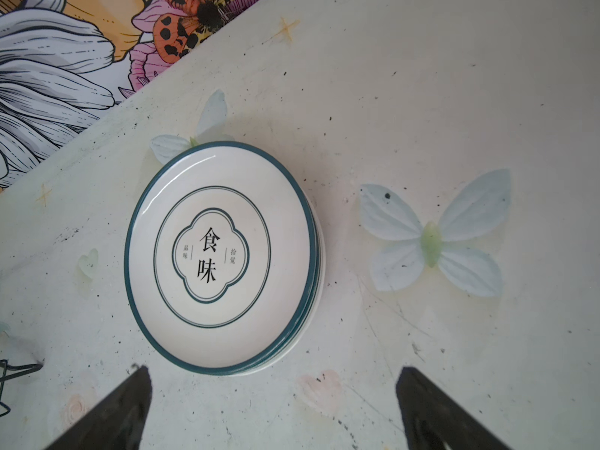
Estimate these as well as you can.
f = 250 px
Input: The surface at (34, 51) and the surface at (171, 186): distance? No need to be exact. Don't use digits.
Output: twenty centimetres
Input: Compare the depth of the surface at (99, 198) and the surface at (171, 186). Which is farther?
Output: the surface at (99, 198)
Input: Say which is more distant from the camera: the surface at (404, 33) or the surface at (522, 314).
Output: the surface at (404, 33)
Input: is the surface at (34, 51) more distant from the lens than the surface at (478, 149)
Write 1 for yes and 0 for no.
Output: 1
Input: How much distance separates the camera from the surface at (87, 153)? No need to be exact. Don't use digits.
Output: thirty-one centimetres
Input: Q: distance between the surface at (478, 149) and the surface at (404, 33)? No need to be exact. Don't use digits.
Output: twelve centimetres
